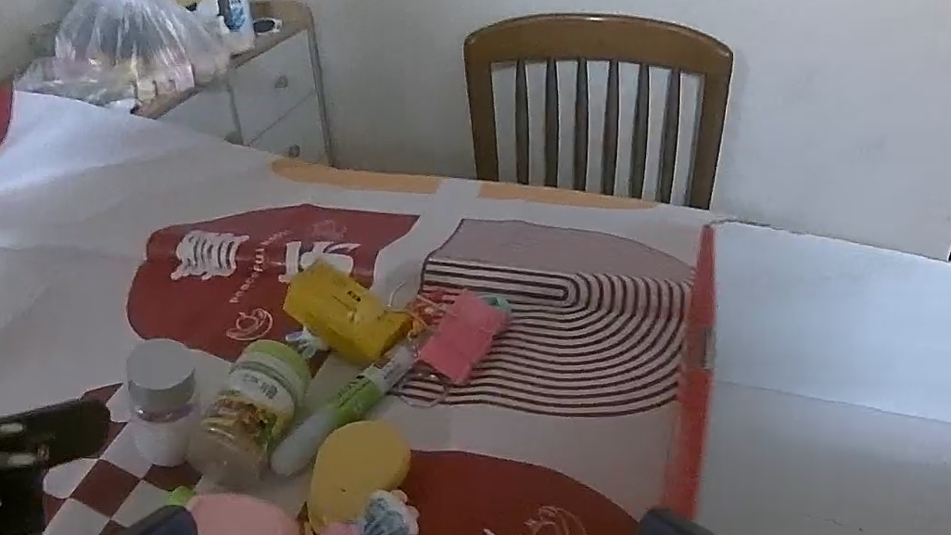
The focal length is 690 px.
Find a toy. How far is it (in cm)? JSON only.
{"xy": [329, 302], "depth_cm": 42.1}
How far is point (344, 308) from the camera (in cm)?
42.1
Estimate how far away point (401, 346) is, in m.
0.428
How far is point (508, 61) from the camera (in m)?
1.082
